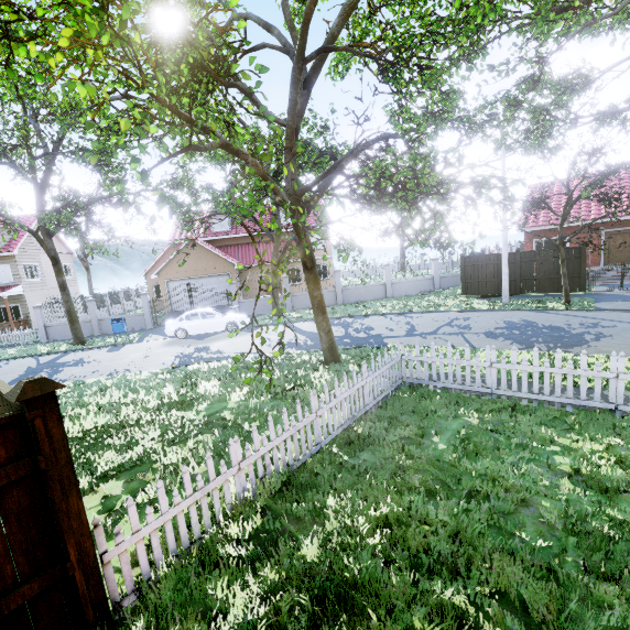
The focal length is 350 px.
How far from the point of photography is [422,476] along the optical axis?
479 centimetres

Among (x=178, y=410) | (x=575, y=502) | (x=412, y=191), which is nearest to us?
(x=575, y=502)

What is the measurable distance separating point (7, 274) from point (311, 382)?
28.9 meters

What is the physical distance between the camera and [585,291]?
18724 mm

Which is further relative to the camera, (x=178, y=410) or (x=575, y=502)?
(x=178, y=410)

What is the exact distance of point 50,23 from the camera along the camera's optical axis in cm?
368

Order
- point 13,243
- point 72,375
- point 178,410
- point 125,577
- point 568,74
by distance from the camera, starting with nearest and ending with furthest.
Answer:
point 125,577, point 178,410, point 72,375, point 568,74, point 13,243

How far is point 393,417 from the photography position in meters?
7.09

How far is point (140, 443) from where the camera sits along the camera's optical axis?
23.4ft

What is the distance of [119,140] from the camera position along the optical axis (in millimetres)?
3679

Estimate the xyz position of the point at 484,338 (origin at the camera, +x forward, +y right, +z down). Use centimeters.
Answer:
(1285, 611, 88)

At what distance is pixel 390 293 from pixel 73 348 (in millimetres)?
20455

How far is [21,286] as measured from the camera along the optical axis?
26.3 m

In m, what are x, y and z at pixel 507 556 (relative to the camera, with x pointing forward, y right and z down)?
(3.41, 1.87, 2.36)

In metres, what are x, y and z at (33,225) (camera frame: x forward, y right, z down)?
(28.36, -22.88, -7.25)

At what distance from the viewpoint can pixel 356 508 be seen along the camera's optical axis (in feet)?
14.5

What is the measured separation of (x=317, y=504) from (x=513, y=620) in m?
2.31

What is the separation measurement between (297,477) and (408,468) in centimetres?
167

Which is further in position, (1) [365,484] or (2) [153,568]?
(1) [365,484]

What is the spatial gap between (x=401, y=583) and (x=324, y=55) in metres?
11.1

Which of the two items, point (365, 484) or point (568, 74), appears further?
point (568, 74)

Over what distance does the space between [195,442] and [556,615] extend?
19.4 feet

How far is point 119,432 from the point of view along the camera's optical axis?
764cm
